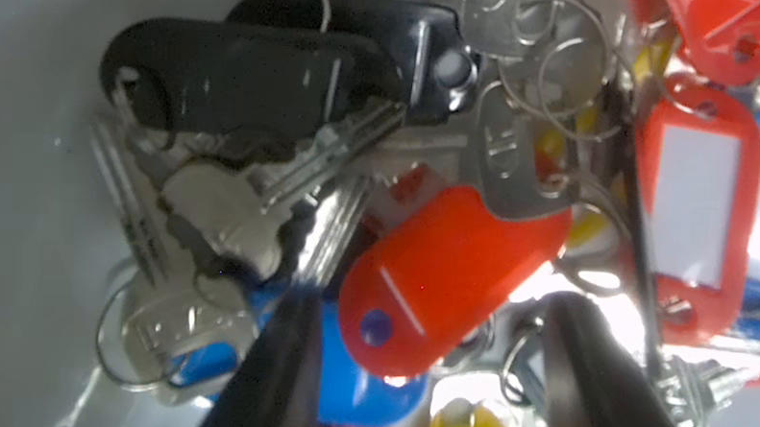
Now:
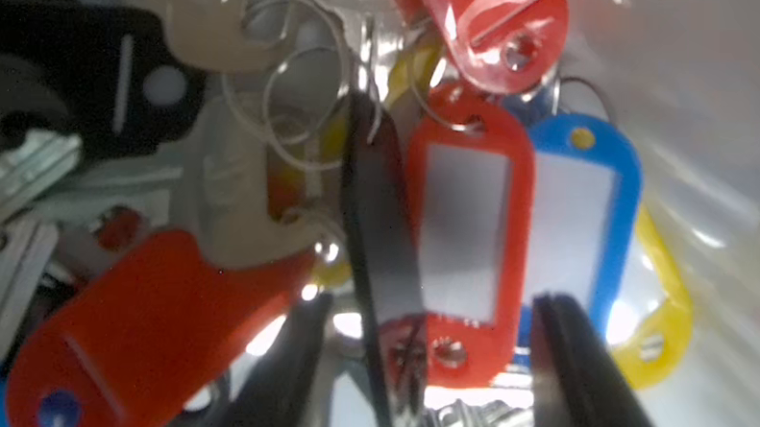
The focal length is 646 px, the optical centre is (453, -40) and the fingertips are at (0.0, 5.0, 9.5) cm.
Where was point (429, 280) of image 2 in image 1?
[661, 245]
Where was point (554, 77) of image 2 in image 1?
out of view
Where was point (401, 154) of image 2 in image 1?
[640, 133]
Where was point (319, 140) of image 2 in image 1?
[581, 117]
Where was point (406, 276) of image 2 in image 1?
[644, 240]
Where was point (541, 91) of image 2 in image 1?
[757, 84]
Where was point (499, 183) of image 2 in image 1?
[729, 161]
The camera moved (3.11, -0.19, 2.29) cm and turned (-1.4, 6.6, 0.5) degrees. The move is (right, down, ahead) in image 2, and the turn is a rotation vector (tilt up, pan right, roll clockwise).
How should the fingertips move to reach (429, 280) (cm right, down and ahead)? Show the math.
In image 1: (661, 245)
Lens distortion: small
With the camera's turn undone = (661, 245) rotated by (1.4, -6.6, -0.5) degrees = (582, 217)
Disparity in x = 582 - 429 = 153 px
Pixels from centre = 582 - 453 = 129 px
Depth = (focal length * move right - pixels from centre * move ahead) / disparity = (646 * 3.11 - 129 * 2.29) / 153 = (2009.06 - 295.41) / 153 = 1713.65 / 153 = 11.2 cm
Right of the camera ≈ -0.4 cm
Down from the camera ≈ 5.2 cm
Offset = (right, down, depth) - fingertips = (-0.4, 5.2, 11.2) - (0.0, 5.0, 9.5) = (-0.4, 0.2, 1.7) cm
Between the fingers? maybe
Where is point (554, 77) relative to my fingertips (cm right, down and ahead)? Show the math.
In image 1: out of view, so can't triangulate
Depth ≈ 11.4 cm
Right of the camera ≈ 1.8 cm
Down from the camera ≈ 1.9 cm
Offset = (right, down, depth) - fingertips = (1.8, 1.9, 11.4) - (0.0, 5.0, 9.5) = (1.8, -3.1, 1.9) cm
Between the fingers? no
